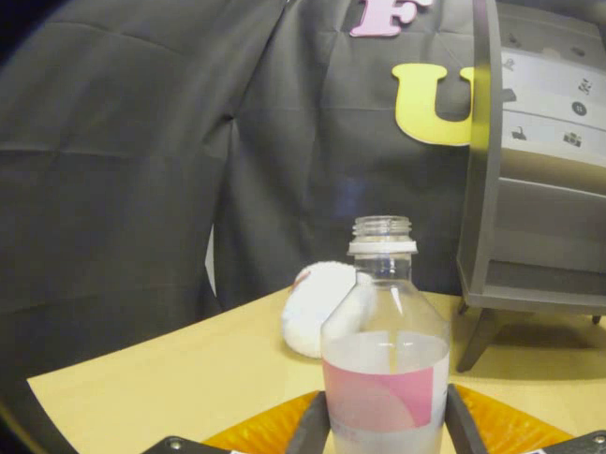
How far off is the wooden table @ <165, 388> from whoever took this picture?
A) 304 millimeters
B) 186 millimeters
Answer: A
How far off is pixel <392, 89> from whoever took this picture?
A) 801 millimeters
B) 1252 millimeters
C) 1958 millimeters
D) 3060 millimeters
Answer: A
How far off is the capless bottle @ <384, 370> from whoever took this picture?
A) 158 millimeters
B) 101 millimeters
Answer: B
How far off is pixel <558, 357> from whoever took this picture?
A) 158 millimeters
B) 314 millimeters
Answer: B
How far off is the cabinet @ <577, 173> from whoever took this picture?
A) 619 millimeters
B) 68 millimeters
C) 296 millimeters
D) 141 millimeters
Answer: C
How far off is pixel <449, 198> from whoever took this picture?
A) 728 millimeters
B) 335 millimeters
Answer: A
